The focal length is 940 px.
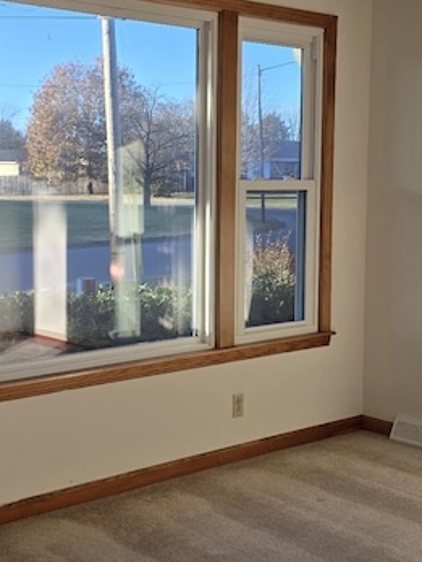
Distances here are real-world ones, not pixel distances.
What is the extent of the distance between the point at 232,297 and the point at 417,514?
1.35 m

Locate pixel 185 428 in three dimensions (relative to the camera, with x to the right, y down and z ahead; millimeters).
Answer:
(-124, 701, 4488)

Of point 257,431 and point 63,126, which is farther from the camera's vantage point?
point 257,431

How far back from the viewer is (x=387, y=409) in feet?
17.3

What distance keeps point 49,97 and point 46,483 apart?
64.5 inches

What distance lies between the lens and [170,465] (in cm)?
443

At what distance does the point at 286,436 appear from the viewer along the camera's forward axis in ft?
16.3

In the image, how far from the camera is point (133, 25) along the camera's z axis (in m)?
4.23

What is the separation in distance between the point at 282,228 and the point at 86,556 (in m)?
2.11

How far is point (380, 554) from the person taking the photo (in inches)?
141

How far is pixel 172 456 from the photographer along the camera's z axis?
4.45 metres

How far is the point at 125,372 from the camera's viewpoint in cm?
420

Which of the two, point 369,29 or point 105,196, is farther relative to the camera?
point 369,29

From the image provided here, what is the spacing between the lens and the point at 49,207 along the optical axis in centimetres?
402

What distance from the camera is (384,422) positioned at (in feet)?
17.3

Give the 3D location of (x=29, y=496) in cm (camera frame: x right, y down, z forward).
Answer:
(-75, 90, 393)

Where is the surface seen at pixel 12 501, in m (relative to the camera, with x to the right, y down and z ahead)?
(-0.82, 0.90, 3.87)

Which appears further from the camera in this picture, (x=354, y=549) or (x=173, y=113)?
(x=173, y=113)

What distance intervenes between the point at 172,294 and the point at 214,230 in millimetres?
379

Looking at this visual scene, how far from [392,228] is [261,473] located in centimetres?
155

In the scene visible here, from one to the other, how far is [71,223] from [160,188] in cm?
52
